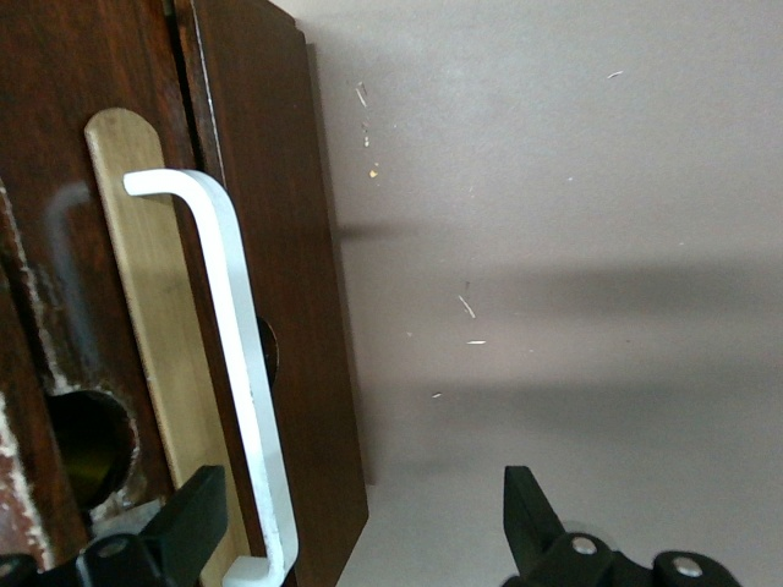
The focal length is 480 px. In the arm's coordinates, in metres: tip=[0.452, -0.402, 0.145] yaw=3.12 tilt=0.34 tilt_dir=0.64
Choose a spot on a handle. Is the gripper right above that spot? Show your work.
Handle: pixel (231, 332)
Going straight down, the gripper lands at: (442, 328)
Error right in the image ≈ -0.043 m
Error up in the image ≈ 0.053 m
Image right, in the arm's axes = (cos(yaw), sin(yaw)) = (cos(3.12), sin(3.12)) = (-1.000, 0.022)
Image up, in the arm's axes = (-sin(yaw), cos(yaw)) = (-0.022, -1.000)
Move = error right × image right + error up × image up = -0.043 × (-1.000, 0.022) + 0.053 × (-0.022, -1.000) = (0.042, -0.054) m
New position = tip + move = (0.452, -0.402) + (0.042, -0.054) = (0.494, -0.456) m
Length of the move = √(0.042² + (-0.054)²) = 0.068 m
Lined up (within 0.02 m)? 0.068 ≥ 0.02, so no
